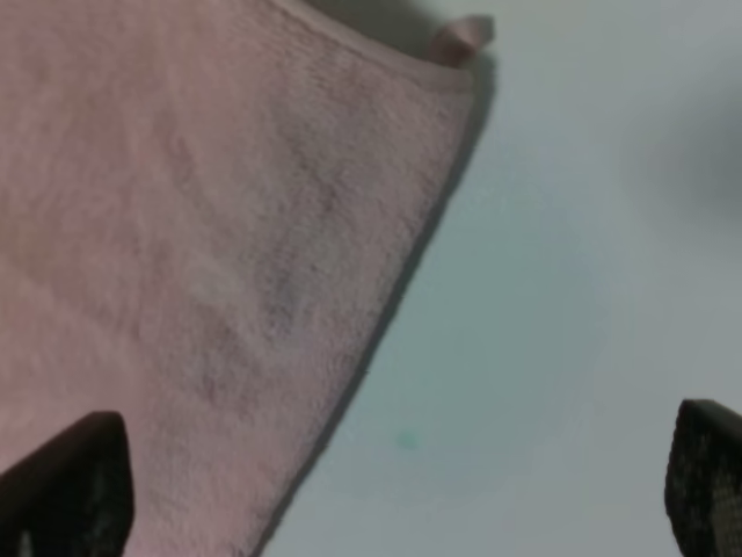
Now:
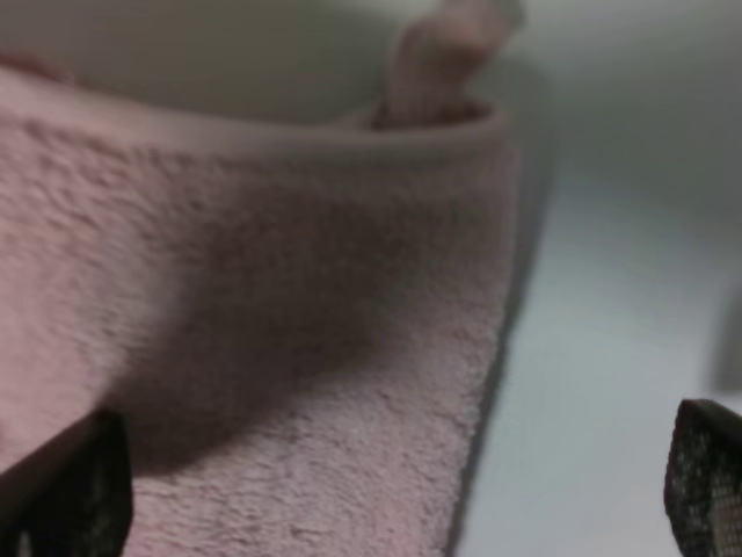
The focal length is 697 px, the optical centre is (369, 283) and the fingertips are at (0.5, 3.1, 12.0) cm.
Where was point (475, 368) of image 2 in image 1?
[425, 196]
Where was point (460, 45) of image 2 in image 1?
[462, 43]
